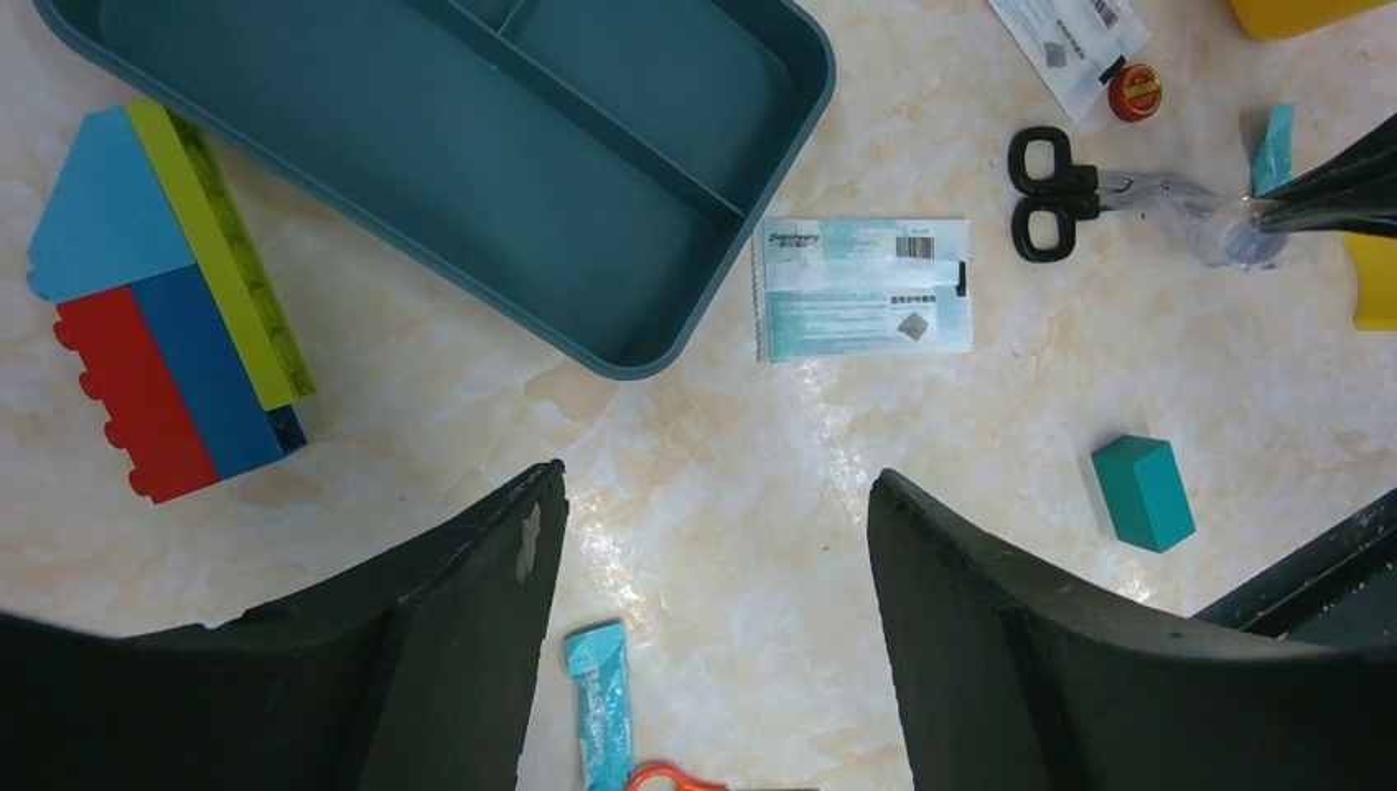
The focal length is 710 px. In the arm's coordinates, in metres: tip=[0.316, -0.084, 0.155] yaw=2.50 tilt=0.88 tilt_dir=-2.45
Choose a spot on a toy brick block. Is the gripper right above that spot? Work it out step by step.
Toy brick block: pixel (172, 139)
Spot straight below the gripper: (616, 437)
Error right in the image ≈ -0.136 m
Error up in the image ≈ 0.094 m
Image right, in the arm's axes = (cos(yaw), sin(yaw)) = (cos(2.50), sin(2.50)) = (-0.801, 0.598)
Image up, in the arm's axes = (-sin(yaw), cos(yaw)) = (-0.598, -0.801)
Move = error right × image right + error up × image up = -0.136 × (-0.801, 0.598) + 0.094 × (-0.598, -0.801) = (0.053, -0.157) m
New position = tip + move = (0.316, -0.084) + (0.053, -0.157) = (0.369, -0.241) m
Distance to move = √(0.053² + (-0.157)²) = 0.166 m
Lined up (within 0.02 m)? 0.166 ≥ 0.02, so no
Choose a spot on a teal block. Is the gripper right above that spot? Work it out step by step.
Teal block: pixel (1137, 468)
Spot straight below the gripper: (616, 437)
Error right in the image ≈ 0.242 m
Error up in the image ≈ -0.019 m
Image right, in the arm's axes = (cos(yaw), sin(yaw)) = (cos(2.50), sin(2.50)) = (-0.801, 0.598)
Image up, in the arm's axes = (-sin(yaw), cos(yaw)) = (-0.598, -0.801)
Move = error right × image right + error up × image up = 0.242 × (-0.801, 0.598) + (-0.019) × (-0.598, -0.801) = (-0.182, 0.160) m
New position = tip + move = (0.316, -0.084) + (-0.182, 0.160) = (0.134, 0.076) m
Distance to move = √((-0.182)² + 0.160²) = 0.242 m
Lined up (within 0.02 m)? 0.242 ≥ 0.02, so no
